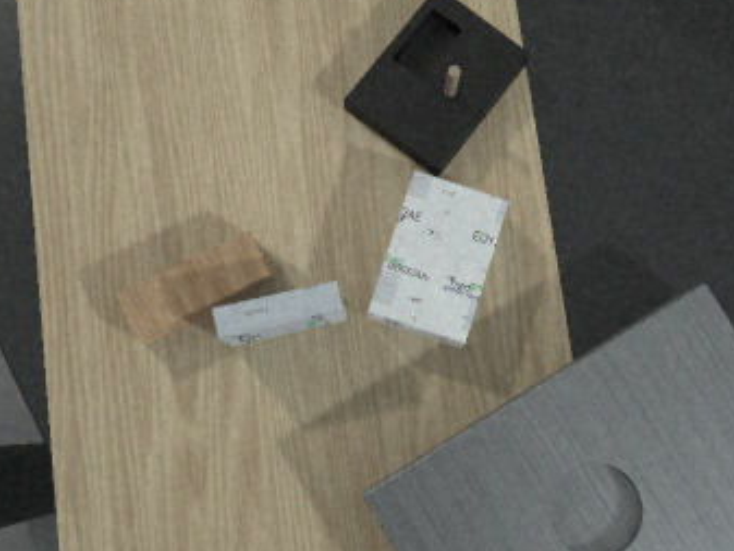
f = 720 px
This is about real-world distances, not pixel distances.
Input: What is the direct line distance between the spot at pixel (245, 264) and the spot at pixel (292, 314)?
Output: Approximately 38 mm.
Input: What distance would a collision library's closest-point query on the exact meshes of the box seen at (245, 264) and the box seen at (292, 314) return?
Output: Approximately 5 mm.
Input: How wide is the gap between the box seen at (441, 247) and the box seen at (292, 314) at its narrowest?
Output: Approximately 10 mm.
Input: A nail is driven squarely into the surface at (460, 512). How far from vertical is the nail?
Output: Approximately 0°.
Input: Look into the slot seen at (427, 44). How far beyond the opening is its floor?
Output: Approximately 8 mm.
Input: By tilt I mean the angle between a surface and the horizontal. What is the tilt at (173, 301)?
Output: Approximately 0°.
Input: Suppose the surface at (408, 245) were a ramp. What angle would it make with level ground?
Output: Approximately 0°.
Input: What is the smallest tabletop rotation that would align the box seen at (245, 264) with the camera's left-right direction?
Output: Approximately 27°.
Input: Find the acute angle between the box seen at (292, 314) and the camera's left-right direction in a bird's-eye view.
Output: Approximately 13°.
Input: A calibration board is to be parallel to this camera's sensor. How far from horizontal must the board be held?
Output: Approximately 12°.
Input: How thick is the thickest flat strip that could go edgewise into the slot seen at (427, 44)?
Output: Approximately 18 mm.
